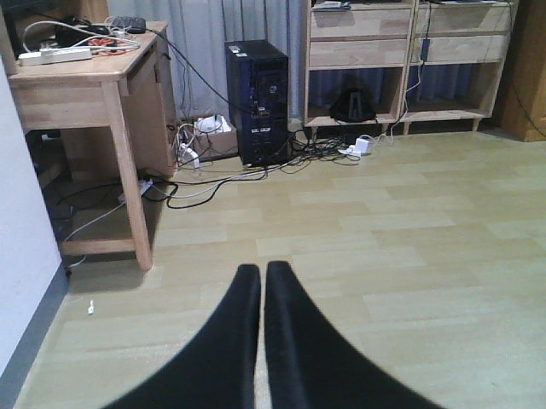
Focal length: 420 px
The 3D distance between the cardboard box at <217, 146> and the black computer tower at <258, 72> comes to 51 cm.
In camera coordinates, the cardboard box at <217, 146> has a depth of 239 cm.
